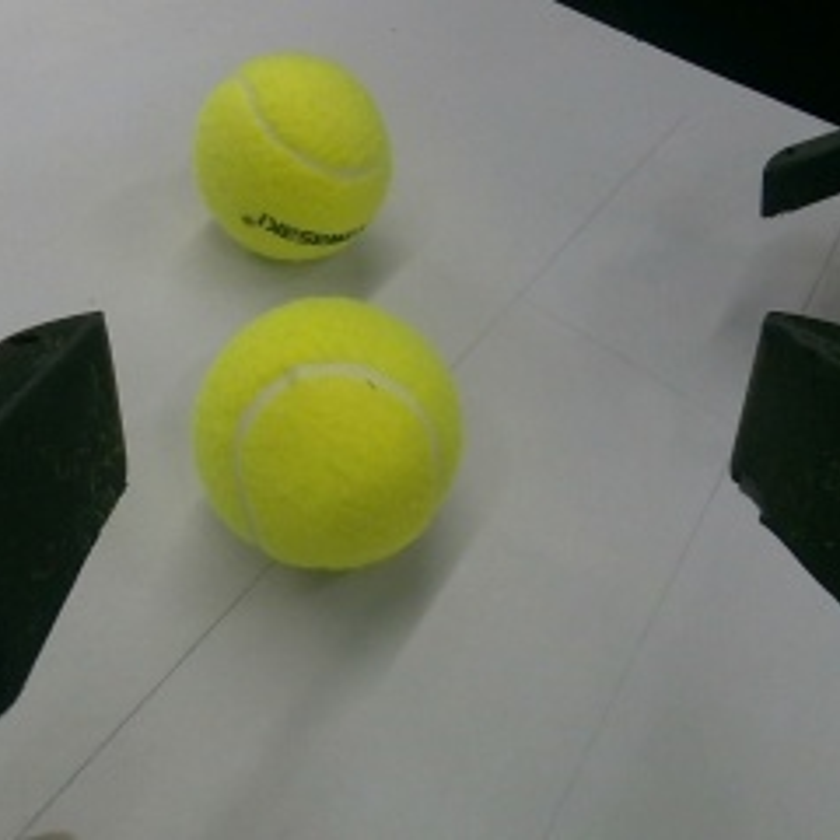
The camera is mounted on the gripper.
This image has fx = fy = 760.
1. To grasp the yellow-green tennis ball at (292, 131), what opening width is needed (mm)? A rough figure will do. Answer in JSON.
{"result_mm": 61}
